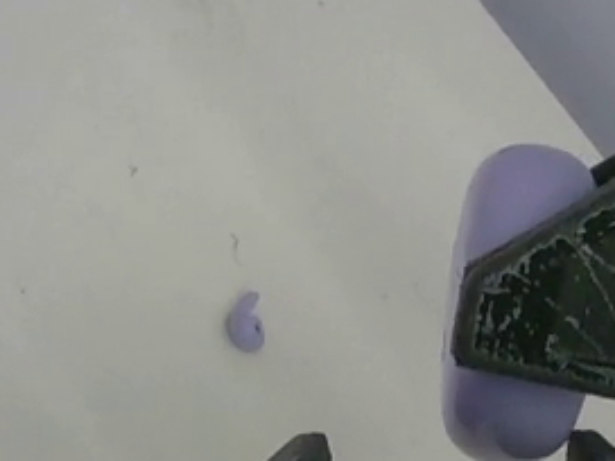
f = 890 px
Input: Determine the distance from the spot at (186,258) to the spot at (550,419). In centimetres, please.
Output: 32.0 cm
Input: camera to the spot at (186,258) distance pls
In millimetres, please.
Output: 419 mm
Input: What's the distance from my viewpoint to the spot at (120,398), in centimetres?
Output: 35.9 cm
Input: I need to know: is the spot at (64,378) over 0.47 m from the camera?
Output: No
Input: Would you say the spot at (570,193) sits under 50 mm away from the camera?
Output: No
